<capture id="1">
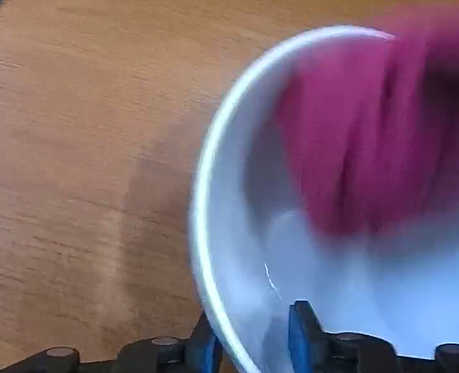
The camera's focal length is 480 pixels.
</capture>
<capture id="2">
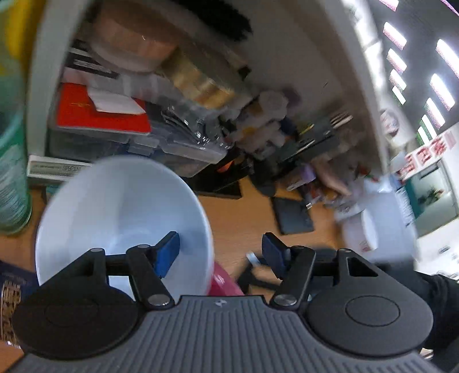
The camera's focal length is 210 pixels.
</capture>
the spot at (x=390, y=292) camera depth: 49 mm
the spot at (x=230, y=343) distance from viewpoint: 41 mm
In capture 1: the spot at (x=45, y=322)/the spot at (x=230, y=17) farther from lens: The spot at (x=230, y=17)
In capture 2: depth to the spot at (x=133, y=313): 47 mm
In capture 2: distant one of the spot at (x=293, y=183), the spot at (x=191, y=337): The spot at (x=293, y=183)
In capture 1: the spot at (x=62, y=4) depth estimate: 213 mm
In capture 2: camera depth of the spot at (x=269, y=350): 38 mm
